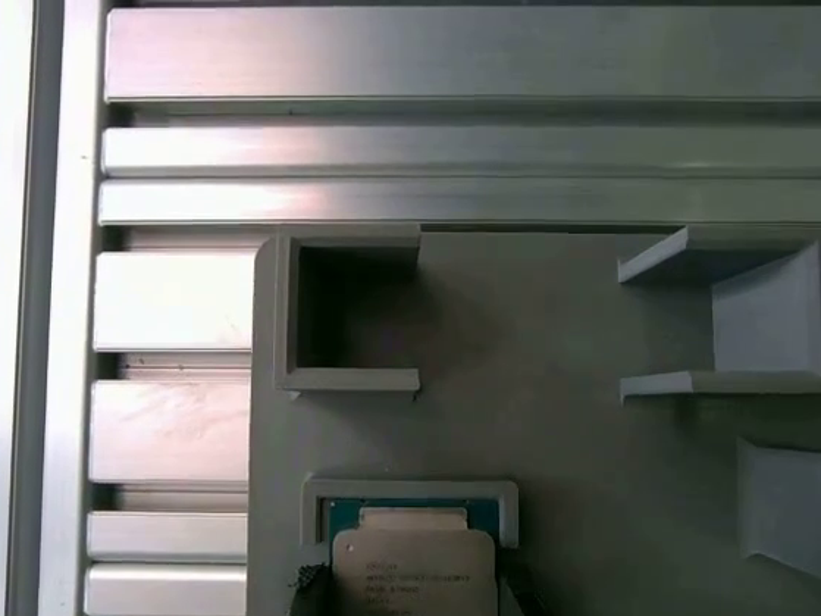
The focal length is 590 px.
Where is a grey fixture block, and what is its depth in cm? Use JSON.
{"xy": [764, 275], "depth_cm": 14.7}
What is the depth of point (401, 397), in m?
0.169
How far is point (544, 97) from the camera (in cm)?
18.1
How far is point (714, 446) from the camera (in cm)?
16.7
